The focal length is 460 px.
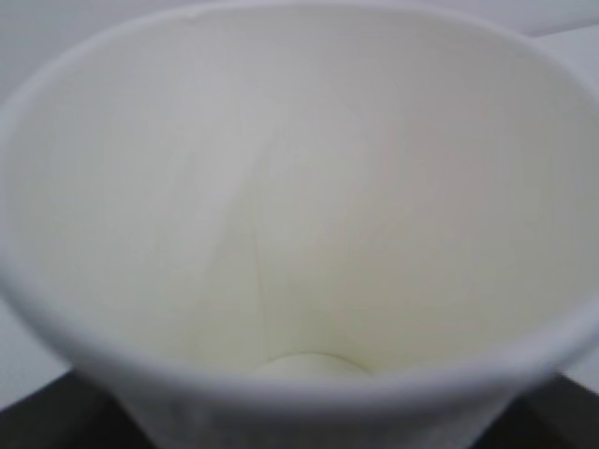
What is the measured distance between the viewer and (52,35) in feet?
1.076

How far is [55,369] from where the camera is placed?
20.8 centimetres

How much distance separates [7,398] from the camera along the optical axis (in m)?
0.197

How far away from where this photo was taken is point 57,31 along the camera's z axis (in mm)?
328

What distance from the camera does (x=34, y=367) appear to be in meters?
0.208

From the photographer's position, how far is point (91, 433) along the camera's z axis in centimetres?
6.6

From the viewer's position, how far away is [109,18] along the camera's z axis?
0.336 metres

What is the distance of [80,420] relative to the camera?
66 mm
